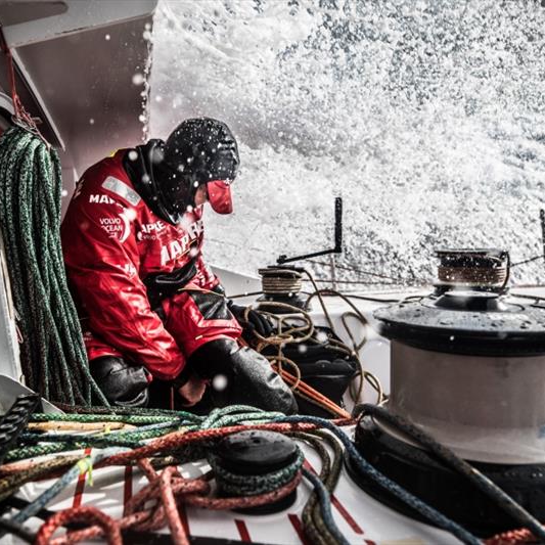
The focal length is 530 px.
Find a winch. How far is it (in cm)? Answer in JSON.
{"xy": [484, 406], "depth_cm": 73.5}
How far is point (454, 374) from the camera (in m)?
0.743
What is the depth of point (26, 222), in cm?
118.1
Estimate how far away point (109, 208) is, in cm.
151.1
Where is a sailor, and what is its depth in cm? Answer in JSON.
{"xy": [162, 277], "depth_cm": 173.4}
